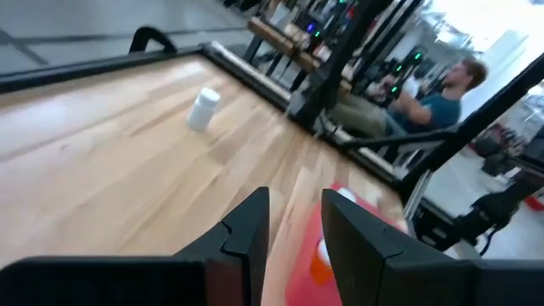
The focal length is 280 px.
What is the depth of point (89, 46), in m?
2.056
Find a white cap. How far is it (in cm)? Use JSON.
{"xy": [208, 97], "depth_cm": 48.6}
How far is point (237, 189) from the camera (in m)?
0.457
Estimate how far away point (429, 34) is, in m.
4.228
